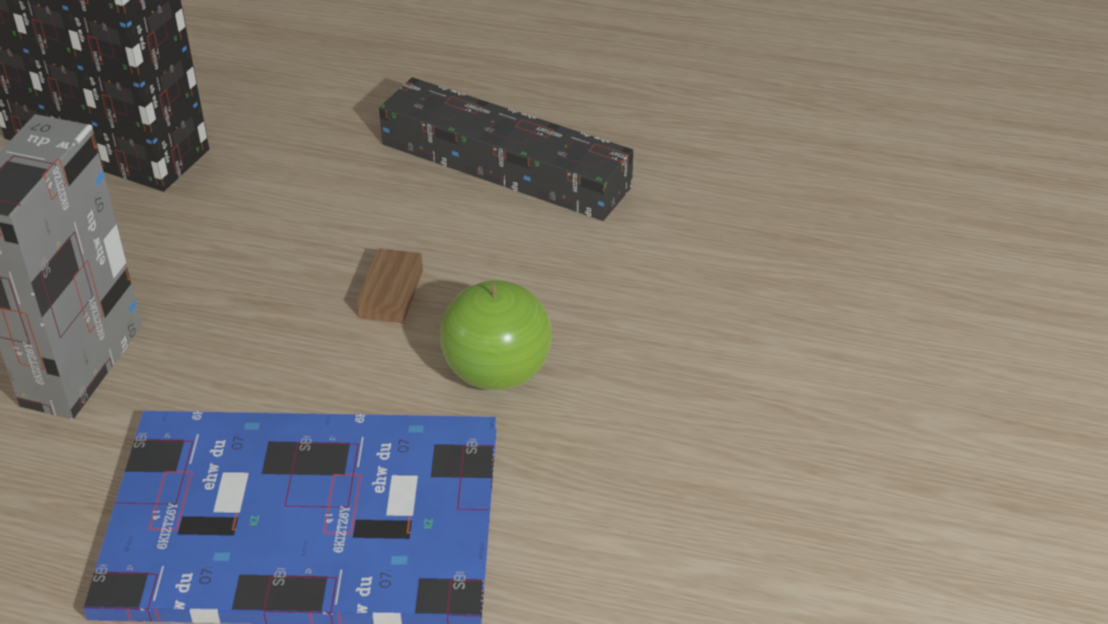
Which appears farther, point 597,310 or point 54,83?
point 54,83

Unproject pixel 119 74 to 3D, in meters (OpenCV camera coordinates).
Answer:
(-0.313, -0.171, 1.143)

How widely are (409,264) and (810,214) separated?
0.993ft

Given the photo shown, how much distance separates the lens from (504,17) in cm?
138.4

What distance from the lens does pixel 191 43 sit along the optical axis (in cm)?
135.8

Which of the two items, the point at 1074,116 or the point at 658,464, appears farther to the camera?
the point at 1074,116

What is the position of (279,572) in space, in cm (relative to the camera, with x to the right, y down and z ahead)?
(-16.0, 15.2, 92.7)

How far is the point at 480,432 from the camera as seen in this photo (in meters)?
1.01

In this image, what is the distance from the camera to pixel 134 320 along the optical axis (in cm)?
108.5

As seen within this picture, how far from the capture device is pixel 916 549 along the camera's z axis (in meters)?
0.95

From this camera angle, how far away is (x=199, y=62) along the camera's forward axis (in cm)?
133.6

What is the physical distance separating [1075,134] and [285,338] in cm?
63.8

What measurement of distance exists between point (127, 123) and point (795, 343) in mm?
515

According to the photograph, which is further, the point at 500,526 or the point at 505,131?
the point at 505,131

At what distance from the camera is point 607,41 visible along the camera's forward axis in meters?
1.35

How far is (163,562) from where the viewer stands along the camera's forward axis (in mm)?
933

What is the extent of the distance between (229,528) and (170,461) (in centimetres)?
7.1
